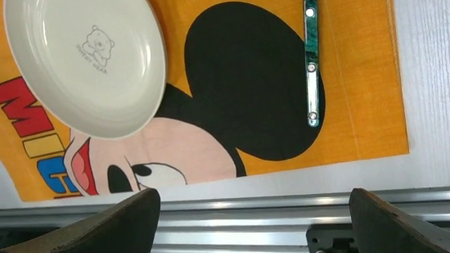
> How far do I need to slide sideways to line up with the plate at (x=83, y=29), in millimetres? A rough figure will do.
189 left
